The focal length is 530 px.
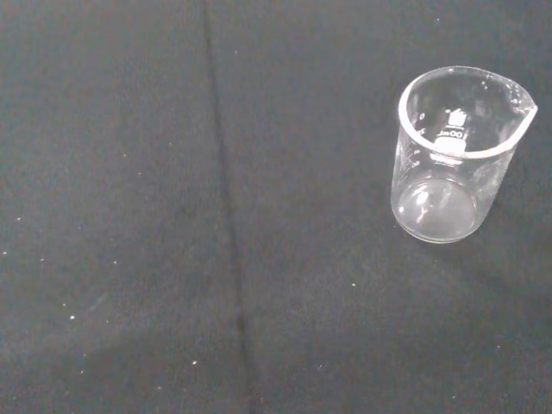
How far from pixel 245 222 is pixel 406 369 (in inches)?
4.62

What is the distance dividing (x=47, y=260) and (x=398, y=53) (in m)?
0.263

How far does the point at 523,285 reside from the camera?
26.5 centimetres

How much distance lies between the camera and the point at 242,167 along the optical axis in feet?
1.065

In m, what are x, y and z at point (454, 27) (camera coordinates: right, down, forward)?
(0.125, -0.129, 0.378)

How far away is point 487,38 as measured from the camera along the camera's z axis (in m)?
0.368

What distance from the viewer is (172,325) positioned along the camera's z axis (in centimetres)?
27.1

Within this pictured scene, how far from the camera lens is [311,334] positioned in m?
0.261

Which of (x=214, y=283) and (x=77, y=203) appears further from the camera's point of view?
(x=77, y=203)

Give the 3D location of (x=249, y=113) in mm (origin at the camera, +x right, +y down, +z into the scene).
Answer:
(-19, -63, 350)

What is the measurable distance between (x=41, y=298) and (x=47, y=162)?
9.8cm

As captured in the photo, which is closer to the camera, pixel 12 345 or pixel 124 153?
pixel 12 345

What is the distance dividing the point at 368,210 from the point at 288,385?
10.6 centimetres

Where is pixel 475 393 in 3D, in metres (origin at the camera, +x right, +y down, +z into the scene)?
(0.089, 0.084, 0.239)

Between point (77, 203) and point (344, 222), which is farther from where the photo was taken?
point (77, 203)

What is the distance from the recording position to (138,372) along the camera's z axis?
25.9cm

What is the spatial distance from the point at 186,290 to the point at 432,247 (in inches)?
5.24

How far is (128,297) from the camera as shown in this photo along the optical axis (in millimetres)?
282

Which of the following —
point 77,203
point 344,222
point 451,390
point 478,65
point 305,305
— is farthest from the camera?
point 478,65

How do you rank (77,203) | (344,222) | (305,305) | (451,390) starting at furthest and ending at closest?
(77,203) > (344,222) > (305,305) > (451,390)

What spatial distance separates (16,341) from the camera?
274mm

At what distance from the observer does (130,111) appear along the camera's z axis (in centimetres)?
36.1

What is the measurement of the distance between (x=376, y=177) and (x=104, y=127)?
0.602 feet
